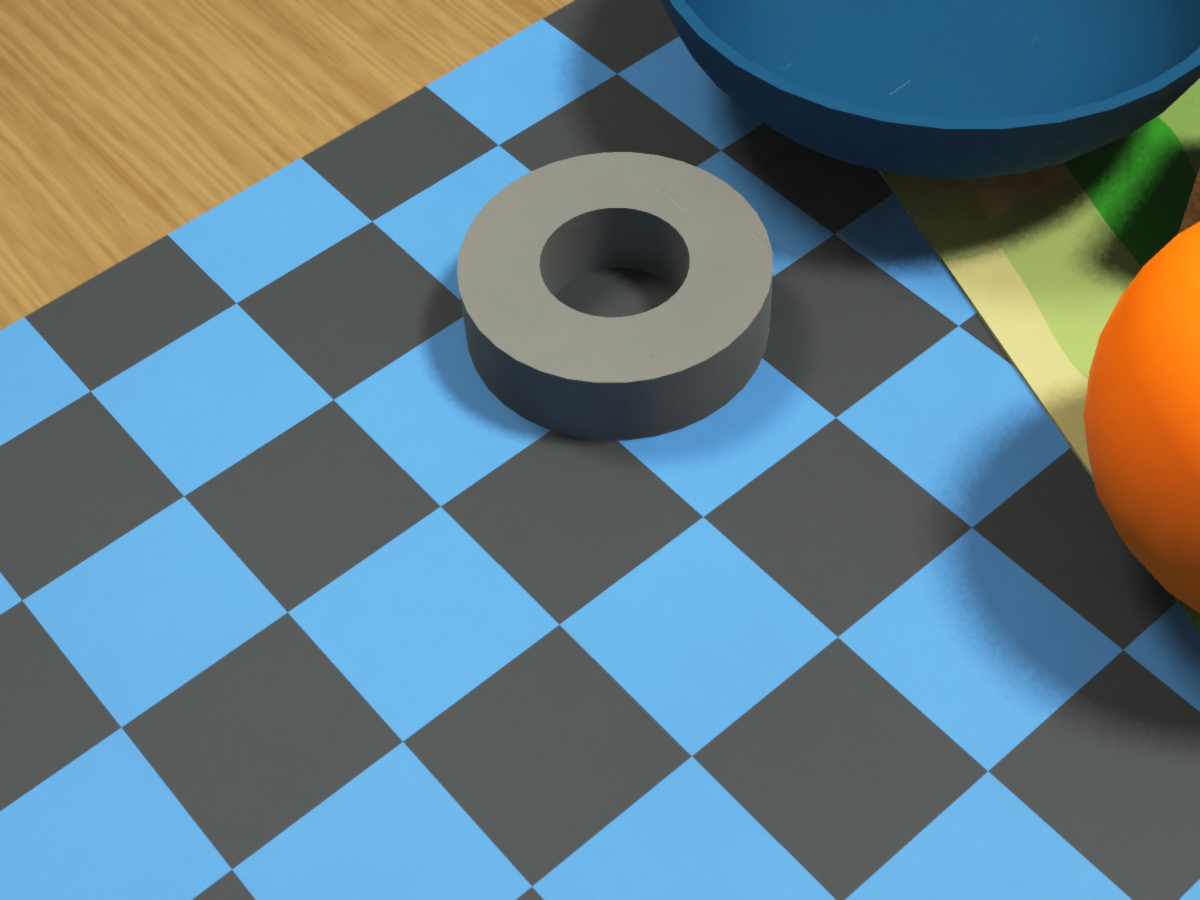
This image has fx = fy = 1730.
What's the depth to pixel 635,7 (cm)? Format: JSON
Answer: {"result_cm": 44.8}
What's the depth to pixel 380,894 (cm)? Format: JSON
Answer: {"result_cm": 30.3}
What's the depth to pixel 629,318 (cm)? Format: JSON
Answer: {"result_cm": 35.7}
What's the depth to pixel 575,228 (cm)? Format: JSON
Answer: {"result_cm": 37.9}
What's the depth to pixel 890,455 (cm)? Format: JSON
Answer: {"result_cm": 35.7}
